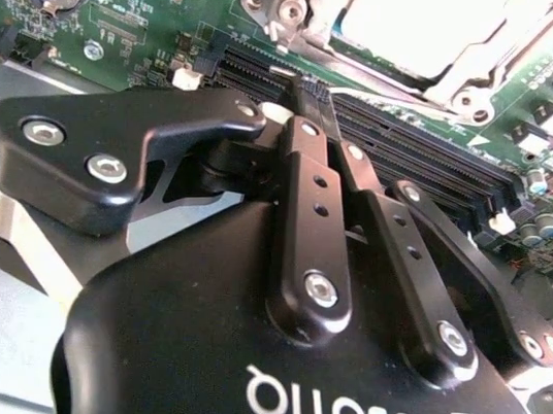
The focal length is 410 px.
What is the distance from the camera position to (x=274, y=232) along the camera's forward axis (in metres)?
0.090

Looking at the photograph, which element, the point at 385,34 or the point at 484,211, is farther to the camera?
the point at 484,211

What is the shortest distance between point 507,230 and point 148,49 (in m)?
0.155

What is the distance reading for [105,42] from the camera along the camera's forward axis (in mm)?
141

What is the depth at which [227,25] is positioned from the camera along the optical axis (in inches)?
5.25

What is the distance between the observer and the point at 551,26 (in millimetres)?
124

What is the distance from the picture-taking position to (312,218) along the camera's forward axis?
0.090 metres

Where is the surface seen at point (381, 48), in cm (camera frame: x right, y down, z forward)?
(3.3, -5.0, 13.0)

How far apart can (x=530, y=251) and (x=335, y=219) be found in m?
0.155

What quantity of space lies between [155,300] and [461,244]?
0.281 feet

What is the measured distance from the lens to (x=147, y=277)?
68 mm

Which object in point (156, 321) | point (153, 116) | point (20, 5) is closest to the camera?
point (156, 321)

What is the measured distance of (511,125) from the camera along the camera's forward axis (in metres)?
0.151

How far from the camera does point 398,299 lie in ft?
0.280

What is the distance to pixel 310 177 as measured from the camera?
103 millimetres

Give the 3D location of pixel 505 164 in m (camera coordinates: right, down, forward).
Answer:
(0.091, -0.017, 0.165)

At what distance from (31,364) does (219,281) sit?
0.077m

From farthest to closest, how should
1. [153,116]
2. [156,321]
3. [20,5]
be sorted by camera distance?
1. [20,5]
2. [153,116]
3. [156,321]

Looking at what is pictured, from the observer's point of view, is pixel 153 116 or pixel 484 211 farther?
pixel 484 211

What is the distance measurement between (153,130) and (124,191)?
2.2cm

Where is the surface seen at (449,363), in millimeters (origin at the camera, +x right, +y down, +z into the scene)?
(31, 28, 73)

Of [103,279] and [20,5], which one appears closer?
[103,279]

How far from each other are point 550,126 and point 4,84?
199 millimetres
